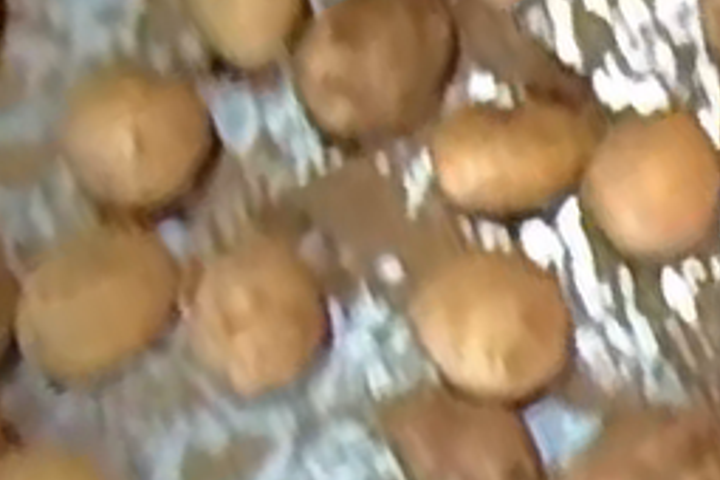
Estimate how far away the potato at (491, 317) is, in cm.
53.6
